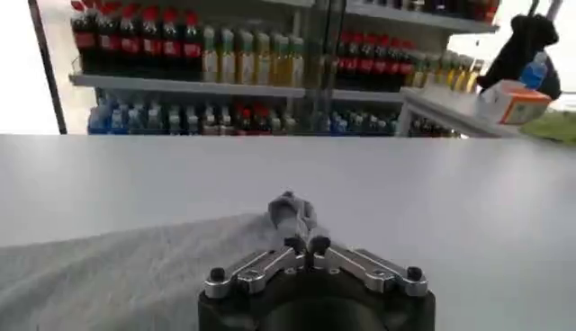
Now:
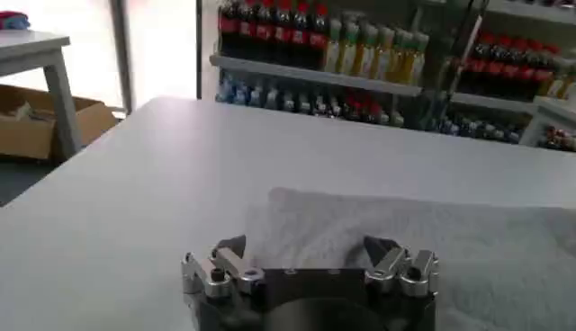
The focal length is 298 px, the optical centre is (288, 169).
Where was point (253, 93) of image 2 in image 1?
[131, 113]
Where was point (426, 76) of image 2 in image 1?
[308, 78]
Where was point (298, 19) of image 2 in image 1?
[166, 29]
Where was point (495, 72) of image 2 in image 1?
[367, 68]
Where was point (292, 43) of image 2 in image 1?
[165, 55]
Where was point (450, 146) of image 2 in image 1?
[296, 148]
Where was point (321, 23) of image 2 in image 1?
[193, 33]
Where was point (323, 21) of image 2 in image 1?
[195, 30]
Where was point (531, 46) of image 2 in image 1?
[392, 43]
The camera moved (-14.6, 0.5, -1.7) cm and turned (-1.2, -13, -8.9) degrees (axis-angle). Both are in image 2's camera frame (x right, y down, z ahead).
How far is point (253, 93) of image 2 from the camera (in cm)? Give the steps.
In image 1: (131, 113)
Lens distortion: small
Without the rotation = (131, 113) rotated by (1.2, 13, 8.9) degrees = (218, 95)
Disparity in x = 218 - 253 = -35 px
Pixels from centre = 218 - 288 = -70 px
Depth = (focal length × move right - pixels from centre × move ahead) / disparity = (298 × (-14.6) - (-70) × (-1.7)) / (-35) = (-4350.8 - 119) / (-35) = -4469.8 / (-35) = 127.7 cm
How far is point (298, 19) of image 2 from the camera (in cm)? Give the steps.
In image 1: (166, 29)
Lens distortion: small
Without the rotation = (166, 29) rotated by (1.2, 13, 8.9) degrees = (260, 18)
Disparity in x = 260 - 298 = -38 px
Pixels from centre = 260 - 288 = -28 px
Depth = (focal length × move right - pixels from centre × move ahead) / disparity = (298 × (-14.6) - (-28) × (-1.7)) / (-38) = (-4350.8 - 47.6) / (-38) = -4398.4 / (-38) = 115.7 cm
